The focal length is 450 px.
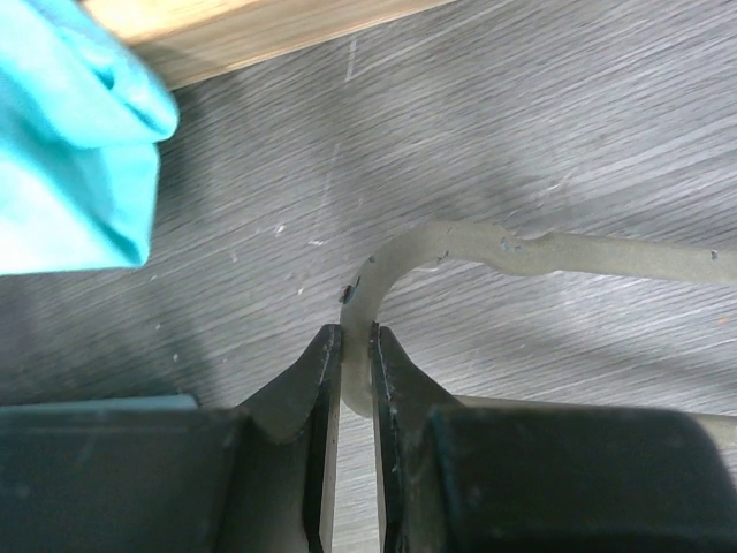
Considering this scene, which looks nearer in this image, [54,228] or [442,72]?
[54,228]

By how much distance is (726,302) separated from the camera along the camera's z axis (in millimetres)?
178

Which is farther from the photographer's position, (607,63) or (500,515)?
(607,63)

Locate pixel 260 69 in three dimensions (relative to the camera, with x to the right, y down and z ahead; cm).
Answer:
(-4.2, -8.8, 18.6)

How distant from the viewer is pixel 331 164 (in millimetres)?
191

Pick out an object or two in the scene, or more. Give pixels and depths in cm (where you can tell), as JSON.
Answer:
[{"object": "translucent hanger", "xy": [461, 244]}, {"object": "table", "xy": [553, 127], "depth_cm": 17.3}]

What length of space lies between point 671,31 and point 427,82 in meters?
0.087

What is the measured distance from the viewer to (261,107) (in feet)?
0.621

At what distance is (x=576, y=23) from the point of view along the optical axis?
6.45 inches

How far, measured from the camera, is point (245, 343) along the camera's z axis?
21.7 cm

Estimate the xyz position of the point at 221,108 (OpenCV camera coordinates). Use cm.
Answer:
(-6.0, -7.4, 19.2)

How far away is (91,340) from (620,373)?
253 millimetres

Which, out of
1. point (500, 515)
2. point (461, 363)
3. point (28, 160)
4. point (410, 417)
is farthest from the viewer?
point (461, 363)

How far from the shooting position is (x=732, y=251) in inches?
6.62

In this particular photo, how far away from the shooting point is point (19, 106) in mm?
129

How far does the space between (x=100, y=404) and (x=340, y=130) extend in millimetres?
186

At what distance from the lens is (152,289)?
0.218 metres

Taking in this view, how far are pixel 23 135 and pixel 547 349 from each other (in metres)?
0.203
